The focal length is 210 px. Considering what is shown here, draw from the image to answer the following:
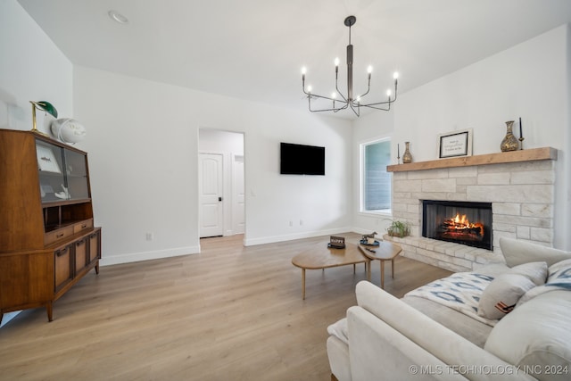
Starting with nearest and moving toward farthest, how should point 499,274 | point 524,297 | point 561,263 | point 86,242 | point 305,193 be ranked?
point 524,297, point 561,263, point 499,274, point 86,242, point 305,193

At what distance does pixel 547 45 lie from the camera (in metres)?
2.41

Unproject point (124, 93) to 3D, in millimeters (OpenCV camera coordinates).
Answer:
(-2521, -1522, 3285)

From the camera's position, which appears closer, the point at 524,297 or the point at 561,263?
the point at 524,297

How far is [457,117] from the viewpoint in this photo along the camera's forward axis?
3201 millimetres

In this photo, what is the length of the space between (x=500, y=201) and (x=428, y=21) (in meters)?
2.35

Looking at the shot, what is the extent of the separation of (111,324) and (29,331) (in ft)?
1.98

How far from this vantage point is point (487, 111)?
9.50 feet

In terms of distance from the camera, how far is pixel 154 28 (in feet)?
7.66

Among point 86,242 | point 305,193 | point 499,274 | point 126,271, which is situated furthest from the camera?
point 305,193

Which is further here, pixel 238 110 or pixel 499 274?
pixel 238 110

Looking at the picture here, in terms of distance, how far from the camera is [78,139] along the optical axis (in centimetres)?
253

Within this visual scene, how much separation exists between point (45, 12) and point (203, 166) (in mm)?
3352

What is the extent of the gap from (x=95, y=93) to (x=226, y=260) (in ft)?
10.5

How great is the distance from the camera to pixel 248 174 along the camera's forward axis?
4.26 meters

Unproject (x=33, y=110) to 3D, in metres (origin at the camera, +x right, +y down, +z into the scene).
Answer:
(-2.37, -0.76, 1.97)

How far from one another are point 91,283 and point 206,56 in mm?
3261

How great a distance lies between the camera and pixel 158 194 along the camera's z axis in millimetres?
3520

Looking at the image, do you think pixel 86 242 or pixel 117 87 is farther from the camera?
pixel 117 87

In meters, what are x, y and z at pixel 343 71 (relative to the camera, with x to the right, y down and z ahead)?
(0.87, -1.79, 3.17)

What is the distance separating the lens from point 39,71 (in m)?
2.36

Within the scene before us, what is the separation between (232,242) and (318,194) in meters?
2.29

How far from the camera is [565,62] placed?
2305mm
